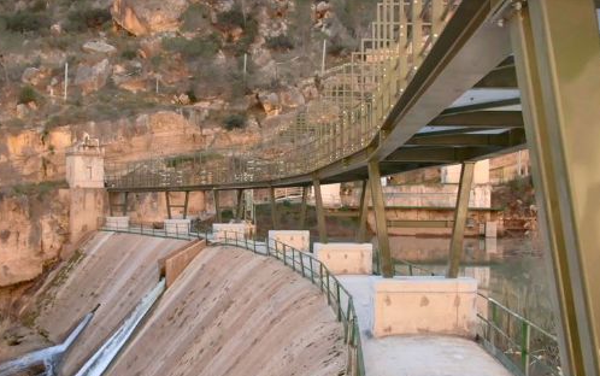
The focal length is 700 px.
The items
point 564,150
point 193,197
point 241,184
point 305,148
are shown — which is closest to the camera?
point 564,150

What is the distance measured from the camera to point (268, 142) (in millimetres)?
64078

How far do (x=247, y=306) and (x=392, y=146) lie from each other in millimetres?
10263

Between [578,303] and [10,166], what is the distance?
6452 centimetres

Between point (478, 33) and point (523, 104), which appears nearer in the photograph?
point (523, 104)

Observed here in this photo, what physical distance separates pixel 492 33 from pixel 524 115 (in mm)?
1068

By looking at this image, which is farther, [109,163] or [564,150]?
[109,163]

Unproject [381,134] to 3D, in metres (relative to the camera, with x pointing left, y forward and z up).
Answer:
(-1.45, 12.50, 0.95)

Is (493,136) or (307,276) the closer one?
(493,136)

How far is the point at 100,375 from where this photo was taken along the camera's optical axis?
25831 mm

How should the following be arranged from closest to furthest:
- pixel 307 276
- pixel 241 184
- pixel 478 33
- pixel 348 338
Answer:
pixel 478 33 → pixel 348 338 → pixel 307 276 → pixel 241 184

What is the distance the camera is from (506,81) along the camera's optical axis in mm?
6835

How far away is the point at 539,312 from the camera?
25.5 m

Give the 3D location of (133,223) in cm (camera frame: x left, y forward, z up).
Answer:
(1384, 5910, -296)

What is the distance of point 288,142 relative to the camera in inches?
2273

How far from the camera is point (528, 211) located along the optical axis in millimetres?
60982

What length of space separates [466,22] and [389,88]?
612cm

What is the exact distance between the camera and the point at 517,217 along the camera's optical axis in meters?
60.9

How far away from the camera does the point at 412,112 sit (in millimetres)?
8409

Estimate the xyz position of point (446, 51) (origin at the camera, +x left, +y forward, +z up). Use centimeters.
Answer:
(-125, 602, 117)

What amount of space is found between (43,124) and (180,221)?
26648 millimetres

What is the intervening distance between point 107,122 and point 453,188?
32.1 metres

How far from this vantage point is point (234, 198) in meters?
64.1
